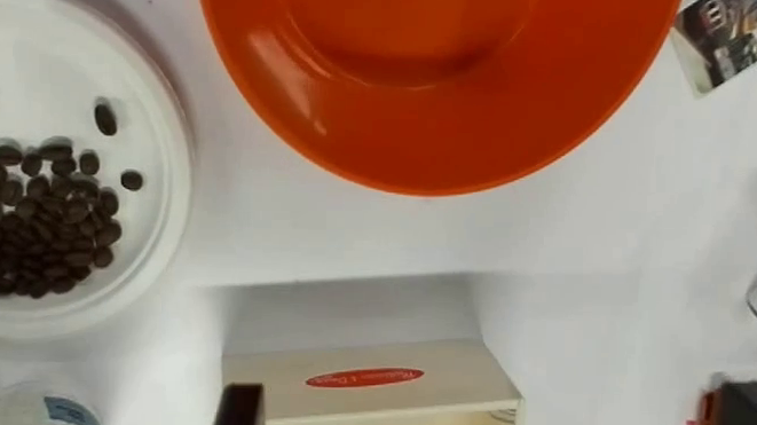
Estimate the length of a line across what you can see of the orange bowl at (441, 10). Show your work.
Actual span ≈ 16.0 cm
Opposite edges: (213, 38), (664, 38)
Apparent span = 664 − 213 = 451 px
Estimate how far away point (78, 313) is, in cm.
36.8
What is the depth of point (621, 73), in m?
0.308
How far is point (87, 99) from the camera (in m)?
0.338
